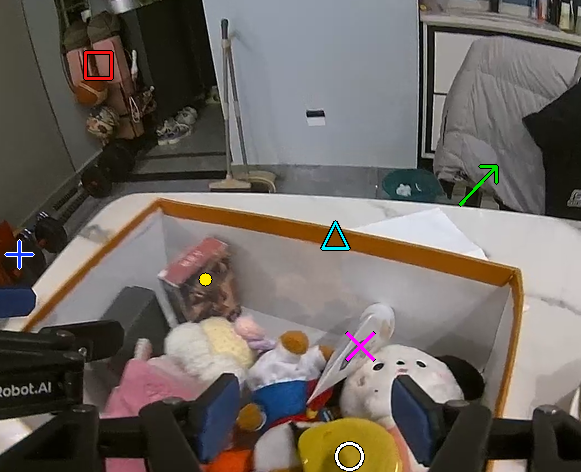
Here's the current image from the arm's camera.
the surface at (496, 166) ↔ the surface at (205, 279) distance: 67.7 centimeters
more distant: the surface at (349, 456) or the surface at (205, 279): the surface at (205, 279)
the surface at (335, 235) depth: 28.2 centimeters
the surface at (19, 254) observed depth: 165.7 centimeters
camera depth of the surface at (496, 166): 76.2 centimeters
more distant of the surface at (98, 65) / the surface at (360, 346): the surface at (98, 65)
